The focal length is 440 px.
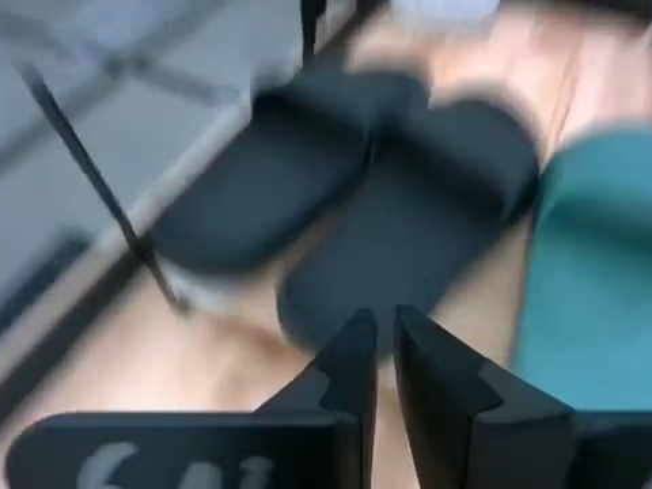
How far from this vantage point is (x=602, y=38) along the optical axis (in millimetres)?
500

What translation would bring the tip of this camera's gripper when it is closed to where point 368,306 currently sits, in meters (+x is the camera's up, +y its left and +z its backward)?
(-0.010, -0.007, -0.108)

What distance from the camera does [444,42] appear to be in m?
0.50

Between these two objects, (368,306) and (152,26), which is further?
(152,26)

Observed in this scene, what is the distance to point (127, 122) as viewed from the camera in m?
1.67

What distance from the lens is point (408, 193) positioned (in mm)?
259

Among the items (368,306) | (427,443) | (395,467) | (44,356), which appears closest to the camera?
(427,443)

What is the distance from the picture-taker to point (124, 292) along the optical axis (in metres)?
0.31

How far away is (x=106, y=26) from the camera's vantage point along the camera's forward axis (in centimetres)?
207.2

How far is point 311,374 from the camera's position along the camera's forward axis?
70 millimetres

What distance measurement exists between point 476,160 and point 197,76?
181.8 cm

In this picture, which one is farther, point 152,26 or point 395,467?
point 152,26

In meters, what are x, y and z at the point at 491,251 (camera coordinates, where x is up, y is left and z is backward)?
(-0.005, -0.099, -0.261)

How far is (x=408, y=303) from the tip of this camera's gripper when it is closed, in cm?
11.3

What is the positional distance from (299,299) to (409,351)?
138mm

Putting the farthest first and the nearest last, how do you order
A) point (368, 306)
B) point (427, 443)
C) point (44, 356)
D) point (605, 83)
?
point (605, 83), point (44, 356), point (368, 306), point (427, 443)

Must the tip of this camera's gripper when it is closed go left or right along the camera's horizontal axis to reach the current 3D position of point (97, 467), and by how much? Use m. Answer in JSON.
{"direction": "left", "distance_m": 0.033}

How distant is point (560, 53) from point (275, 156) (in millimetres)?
395

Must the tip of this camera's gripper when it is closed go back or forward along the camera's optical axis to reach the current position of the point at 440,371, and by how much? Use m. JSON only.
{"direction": "back", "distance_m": 0.039}

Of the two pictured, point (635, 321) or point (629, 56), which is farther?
point (629, 56)

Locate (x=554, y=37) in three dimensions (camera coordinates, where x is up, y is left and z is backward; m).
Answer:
(0.243, -0.268, -0.504)

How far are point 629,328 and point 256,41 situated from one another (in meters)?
2.06

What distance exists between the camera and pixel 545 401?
0.06m

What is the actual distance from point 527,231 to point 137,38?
2189 mm

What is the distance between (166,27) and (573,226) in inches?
88.65

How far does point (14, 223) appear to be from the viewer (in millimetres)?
1423

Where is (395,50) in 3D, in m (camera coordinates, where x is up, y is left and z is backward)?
(0.216, -0.078, -0.488)
